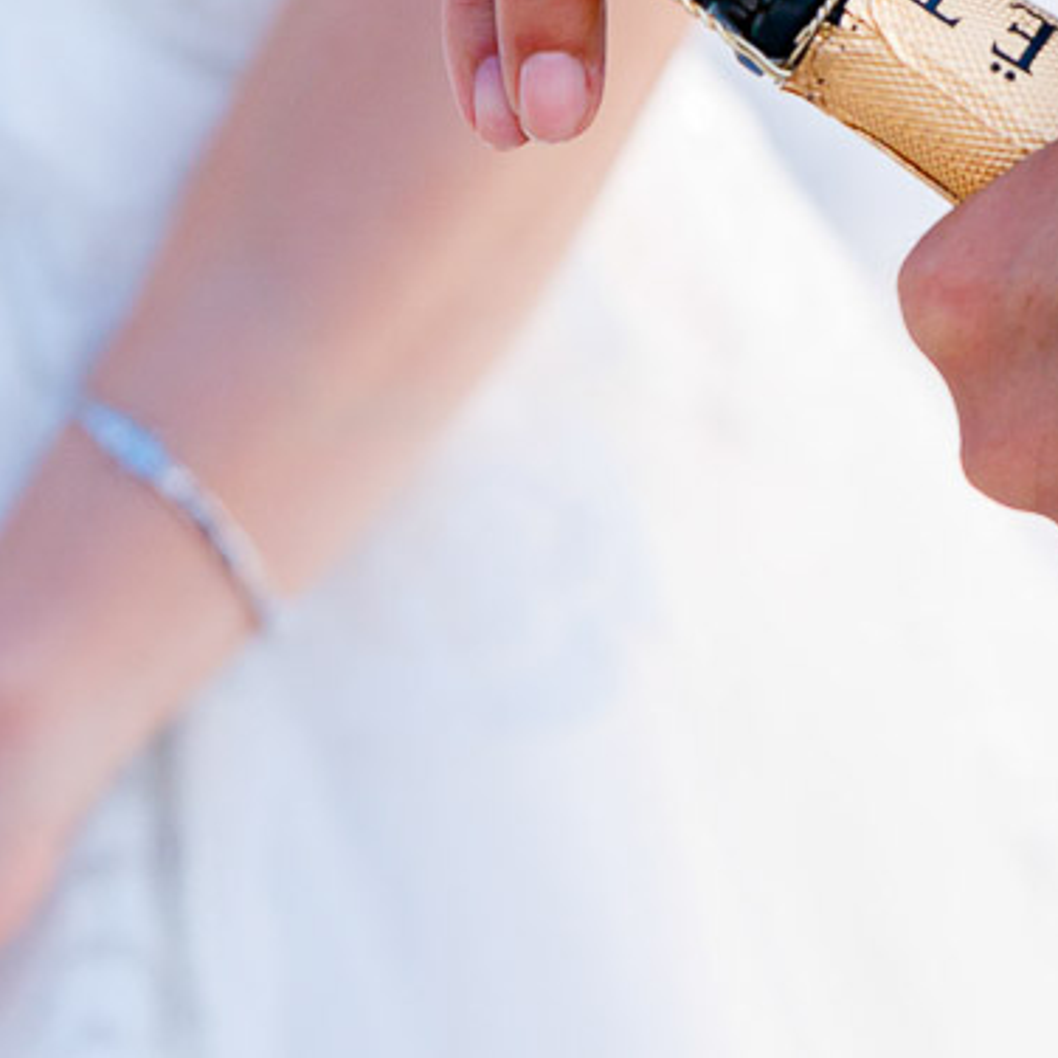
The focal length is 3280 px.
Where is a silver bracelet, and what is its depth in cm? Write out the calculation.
Position in the image: (181, 499)
Edge pixels: (88, 398), (277, 620)
Apparent span = √((277 − 88)² + (620 − 398)²) = 292 px
Physical span ≈ 5.8 cm
Distance from the camera = focal length × physical span / apparent span = 3280 × 5.8 / 292 = 65.2 cm
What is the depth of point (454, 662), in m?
0.644
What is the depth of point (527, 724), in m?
0.633
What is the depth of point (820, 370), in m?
0.710
